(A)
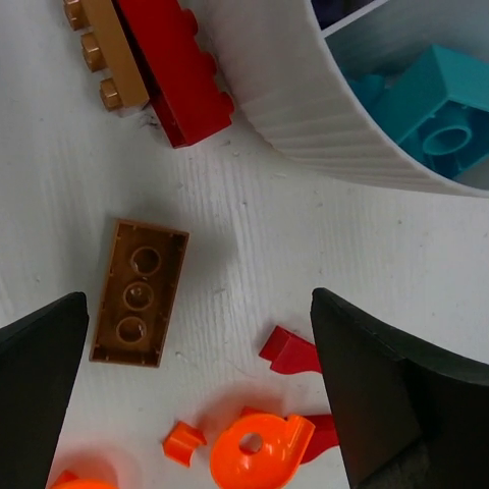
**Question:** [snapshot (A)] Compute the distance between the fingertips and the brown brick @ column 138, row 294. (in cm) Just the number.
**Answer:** 4.0

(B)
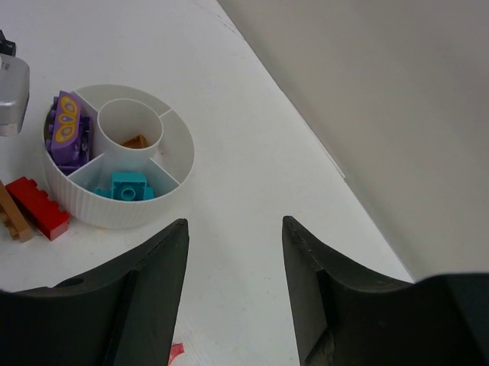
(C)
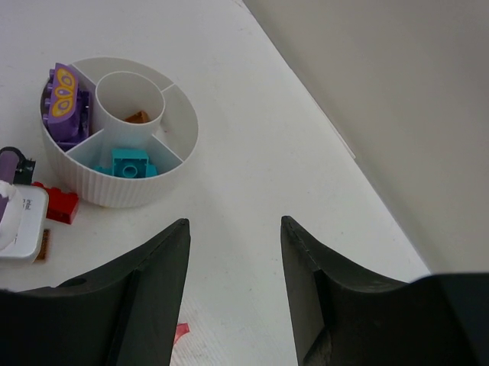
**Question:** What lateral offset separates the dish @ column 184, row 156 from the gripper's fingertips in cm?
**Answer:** 6.1 left

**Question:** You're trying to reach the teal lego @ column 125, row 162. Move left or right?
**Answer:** left

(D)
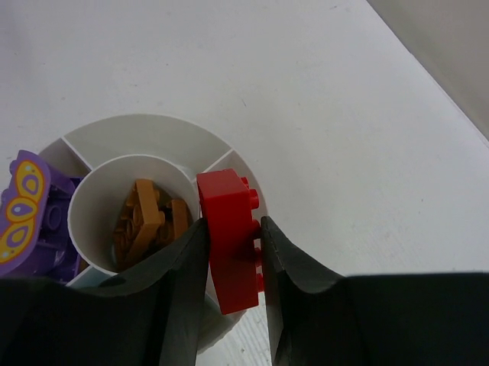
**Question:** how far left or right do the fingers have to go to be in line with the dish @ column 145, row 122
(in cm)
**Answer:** 6.1 left

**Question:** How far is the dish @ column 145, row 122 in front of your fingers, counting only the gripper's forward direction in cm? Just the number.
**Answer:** 7.9

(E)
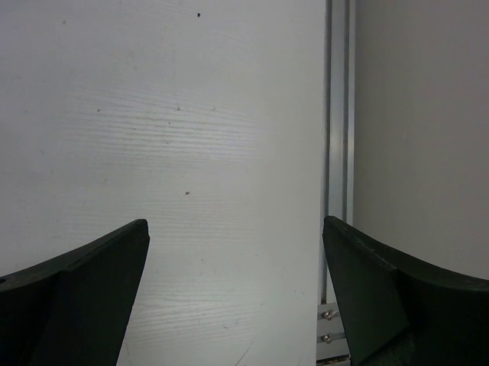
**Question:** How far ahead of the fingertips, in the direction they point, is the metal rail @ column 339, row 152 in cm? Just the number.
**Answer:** 20.5

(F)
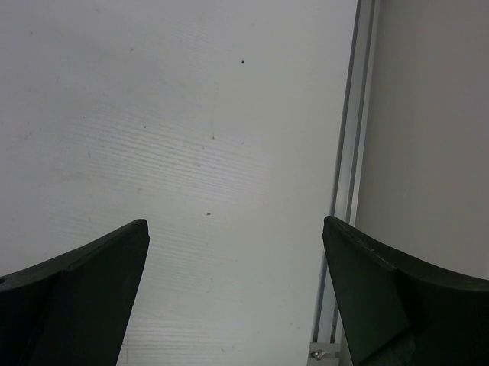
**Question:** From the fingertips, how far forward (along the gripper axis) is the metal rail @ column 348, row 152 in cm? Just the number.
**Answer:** 23.4

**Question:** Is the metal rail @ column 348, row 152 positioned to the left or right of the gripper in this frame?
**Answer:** right

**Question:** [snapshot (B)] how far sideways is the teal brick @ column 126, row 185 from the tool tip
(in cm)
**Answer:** 11.0 left

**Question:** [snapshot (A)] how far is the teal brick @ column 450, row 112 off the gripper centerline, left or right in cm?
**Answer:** 7.1 right

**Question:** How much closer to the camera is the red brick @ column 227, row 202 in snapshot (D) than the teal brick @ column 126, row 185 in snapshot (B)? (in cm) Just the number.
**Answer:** 16.3

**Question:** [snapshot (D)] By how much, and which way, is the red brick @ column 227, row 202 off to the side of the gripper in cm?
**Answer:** 0.3 left

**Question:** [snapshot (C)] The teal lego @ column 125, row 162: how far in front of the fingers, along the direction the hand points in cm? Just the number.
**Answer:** 11.5

